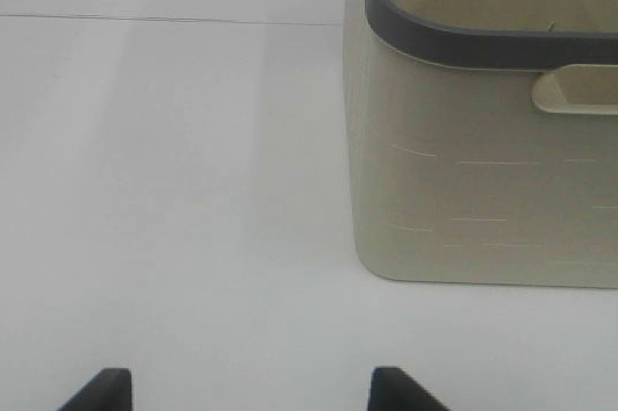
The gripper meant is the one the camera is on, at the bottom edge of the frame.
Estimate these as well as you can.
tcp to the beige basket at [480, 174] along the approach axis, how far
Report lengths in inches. about 9.0in
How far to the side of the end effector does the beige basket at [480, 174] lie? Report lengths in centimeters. 13.8cm right
